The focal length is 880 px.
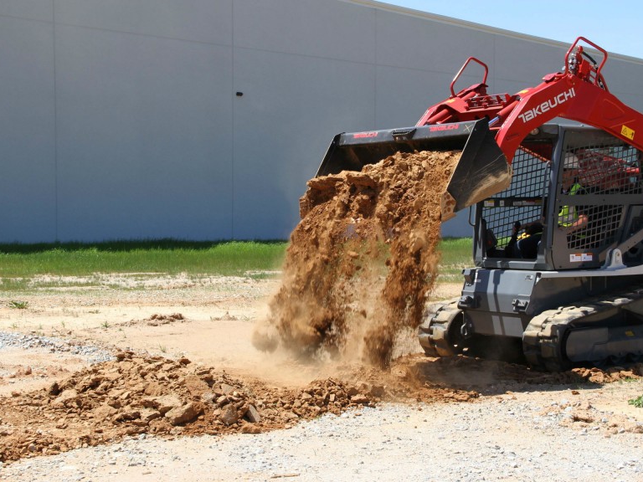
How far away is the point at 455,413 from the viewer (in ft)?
23.2

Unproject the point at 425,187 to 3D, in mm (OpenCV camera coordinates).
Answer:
(960, -497, 8116)

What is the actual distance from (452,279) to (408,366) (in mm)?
10298

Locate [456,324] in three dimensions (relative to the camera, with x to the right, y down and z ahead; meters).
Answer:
(1.40, 0.86, 9.10)

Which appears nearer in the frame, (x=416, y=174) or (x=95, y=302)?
(x=416, y=174)

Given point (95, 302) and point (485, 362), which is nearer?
point (485, 362)

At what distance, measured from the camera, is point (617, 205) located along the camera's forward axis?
897cm

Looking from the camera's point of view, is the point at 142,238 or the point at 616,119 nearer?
the point at 616,119

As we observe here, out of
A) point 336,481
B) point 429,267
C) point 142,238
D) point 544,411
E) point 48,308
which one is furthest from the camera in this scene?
point 142,238

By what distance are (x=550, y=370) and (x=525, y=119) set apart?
94.3 inches

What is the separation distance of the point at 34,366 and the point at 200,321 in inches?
147

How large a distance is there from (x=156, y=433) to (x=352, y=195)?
335 centimetres

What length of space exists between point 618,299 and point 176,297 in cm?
902

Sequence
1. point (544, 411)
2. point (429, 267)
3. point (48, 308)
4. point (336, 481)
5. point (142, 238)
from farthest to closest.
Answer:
point (142, 238)
point (48, 308)
point (429, 267)
point (544, 411)
point (336, 481)

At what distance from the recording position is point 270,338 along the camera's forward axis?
9.53m

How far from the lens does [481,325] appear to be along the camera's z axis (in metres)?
8.87

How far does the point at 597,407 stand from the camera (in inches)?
279

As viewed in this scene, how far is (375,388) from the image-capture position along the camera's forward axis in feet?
25.1

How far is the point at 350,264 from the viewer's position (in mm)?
8652

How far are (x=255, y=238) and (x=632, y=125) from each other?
2335 centimetres

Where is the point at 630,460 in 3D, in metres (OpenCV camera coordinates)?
(1.94, 1.38, 5.50)

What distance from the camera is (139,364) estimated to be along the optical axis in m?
7.62

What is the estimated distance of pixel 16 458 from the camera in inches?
231
